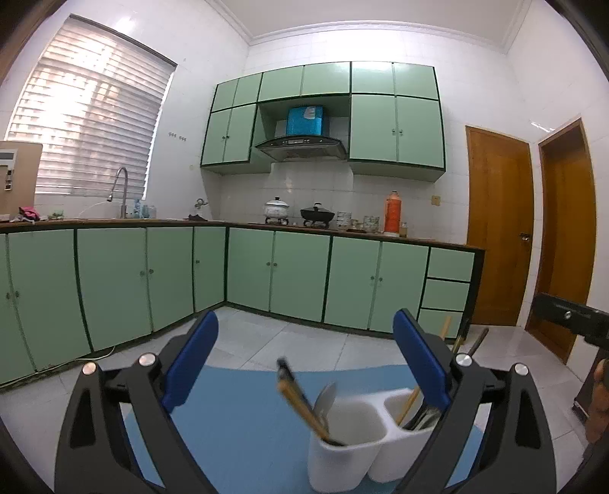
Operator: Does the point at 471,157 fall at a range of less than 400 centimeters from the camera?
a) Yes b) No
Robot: a
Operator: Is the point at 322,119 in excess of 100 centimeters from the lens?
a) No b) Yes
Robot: b
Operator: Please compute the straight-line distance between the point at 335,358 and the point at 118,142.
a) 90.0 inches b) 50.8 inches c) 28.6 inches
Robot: a
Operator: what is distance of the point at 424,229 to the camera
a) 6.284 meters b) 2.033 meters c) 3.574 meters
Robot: b
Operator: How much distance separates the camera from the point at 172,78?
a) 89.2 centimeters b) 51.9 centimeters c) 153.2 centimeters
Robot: c
